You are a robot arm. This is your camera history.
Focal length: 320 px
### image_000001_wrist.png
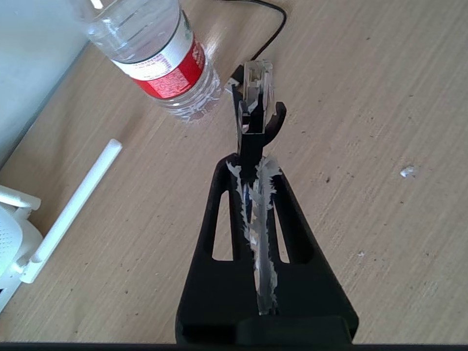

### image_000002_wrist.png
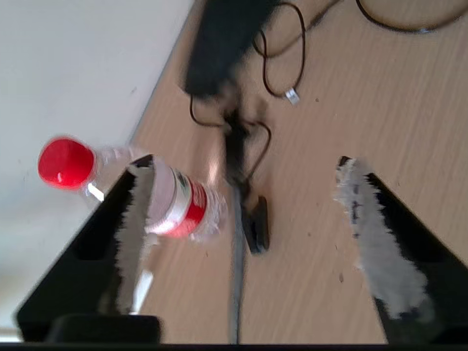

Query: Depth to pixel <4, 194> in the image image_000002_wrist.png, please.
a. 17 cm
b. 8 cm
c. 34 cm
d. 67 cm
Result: c
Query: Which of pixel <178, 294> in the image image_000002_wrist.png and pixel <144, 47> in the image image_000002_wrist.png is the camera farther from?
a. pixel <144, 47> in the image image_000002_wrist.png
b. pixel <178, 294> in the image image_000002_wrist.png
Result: a
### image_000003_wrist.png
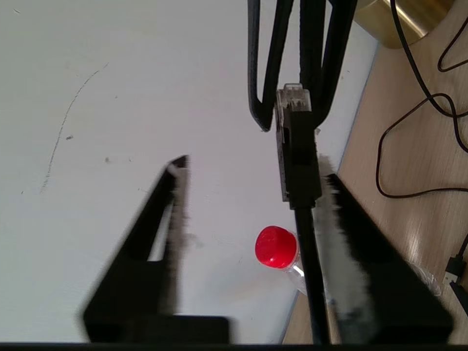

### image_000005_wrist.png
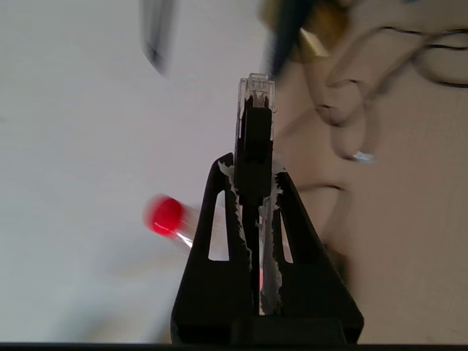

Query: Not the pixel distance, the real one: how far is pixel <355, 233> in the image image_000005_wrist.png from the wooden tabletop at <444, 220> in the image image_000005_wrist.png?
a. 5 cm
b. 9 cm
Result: b
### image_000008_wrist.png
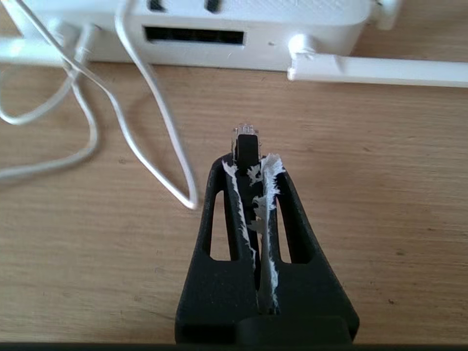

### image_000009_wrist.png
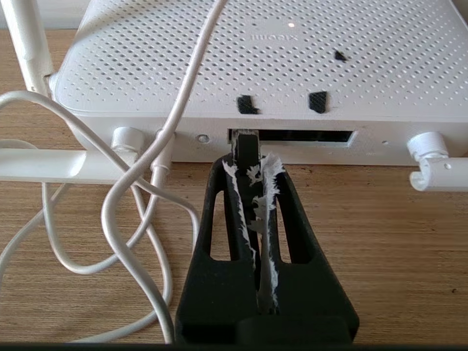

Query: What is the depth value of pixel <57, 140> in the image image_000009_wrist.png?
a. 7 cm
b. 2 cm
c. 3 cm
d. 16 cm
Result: d
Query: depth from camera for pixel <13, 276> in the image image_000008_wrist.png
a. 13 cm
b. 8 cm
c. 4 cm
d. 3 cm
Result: a
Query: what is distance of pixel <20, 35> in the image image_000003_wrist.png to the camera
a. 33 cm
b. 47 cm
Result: a
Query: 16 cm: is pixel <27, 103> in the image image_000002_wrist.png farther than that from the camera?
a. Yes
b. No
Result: a
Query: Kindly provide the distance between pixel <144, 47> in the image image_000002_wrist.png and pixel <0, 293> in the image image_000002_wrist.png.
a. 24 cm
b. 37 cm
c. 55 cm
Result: b
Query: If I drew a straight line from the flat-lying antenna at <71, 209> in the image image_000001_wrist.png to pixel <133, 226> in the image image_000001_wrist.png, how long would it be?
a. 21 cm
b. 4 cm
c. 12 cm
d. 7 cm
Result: d
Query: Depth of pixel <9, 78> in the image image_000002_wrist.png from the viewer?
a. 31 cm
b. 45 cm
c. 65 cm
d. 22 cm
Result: a
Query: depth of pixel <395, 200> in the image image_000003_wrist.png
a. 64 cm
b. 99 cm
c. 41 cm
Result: c
